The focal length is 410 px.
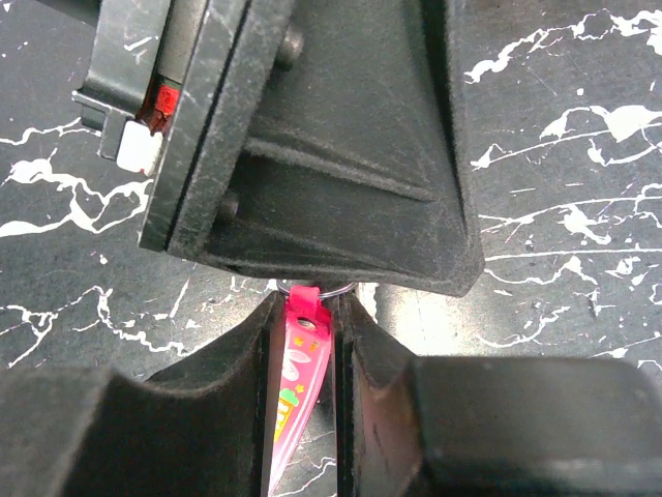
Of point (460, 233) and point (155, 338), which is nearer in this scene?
point (460, 233)

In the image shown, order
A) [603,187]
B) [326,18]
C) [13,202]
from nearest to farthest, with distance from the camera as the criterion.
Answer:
[326,18], [603,187], [13,202]

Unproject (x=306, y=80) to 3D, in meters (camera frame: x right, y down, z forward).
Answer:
(-0.004, -0.030, 0.072)

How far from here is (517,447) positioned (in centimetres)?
3.0

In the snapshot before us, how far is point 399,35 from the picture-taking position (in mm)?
73

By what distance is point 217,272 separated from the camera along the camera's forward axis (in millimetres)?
182

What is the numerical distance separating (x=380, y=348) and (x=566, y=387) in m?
0.057

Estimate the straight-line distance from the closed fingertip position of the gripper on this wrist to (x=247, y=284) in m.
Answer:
0.043

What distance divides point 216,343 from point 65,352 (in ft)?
0.444

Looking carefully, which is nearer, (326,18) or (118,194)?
(326,18)

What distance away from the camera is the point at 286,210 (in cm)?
8.4

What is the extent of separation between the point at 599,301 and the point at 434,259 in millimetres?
109

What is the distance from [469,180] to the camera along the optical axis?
0.091 meters

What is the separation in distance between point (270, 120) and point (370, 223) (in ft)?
0.104

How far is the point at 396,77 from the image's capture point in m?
0.076

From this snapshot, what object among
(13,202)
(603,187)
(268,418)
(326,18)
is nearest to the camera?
(326,18)

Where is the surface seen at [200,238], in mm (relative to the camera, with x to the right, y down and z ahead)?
(-22, -2, 69)

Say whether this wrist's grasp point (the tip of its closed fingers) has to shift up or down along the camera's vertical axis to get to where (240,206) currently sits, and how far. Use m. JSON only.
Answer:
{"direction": "up", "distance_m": 0.026}

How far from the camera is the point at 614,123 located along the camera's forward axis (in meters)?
0.172

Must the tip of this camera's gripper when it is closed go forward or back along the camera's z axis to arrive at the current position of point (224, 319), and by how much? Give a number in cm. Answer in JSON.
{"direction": "forward", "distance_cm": 3.1}

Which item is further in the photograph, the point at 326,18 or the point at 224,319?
the point at 224,319

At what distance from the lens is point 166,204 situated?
0.213 ft

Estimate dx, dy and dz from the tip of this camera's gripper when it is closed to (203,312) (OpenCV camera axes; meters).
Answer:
(-0.049, 0.010, 0.032)

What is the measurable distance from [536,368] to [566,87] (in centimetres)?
18.3

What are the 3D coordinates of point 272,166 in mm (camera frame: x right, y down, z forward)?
(-11, -16, 78)

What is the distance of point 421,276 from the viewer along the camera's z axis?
10.4 cm
